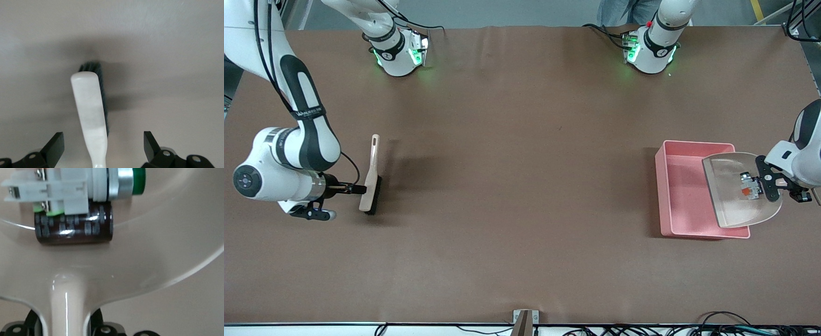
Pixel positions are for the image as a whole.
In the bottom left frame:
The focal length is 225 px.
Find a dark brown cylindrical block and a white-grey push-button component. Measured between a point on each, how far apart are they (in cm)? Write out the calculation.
Dark brown cylindrical block: at (75, 226), depth ≈ 15.6 cm
White-grey push-button component: at (67, 187), depth ≈ 15.3 cm
Offset in the image plane ≈ 2.6 cm
Depth offset = 15.6 - 15.3 = 0.3 cm
Distance = √(offset in the image plane² + depth offset²) = √(2.6² + 0.3²) = 2.6 cm
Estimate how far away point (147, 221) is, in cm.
16.6
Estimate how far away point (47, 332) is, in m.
0.125
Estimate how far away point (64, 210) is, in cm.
15.7
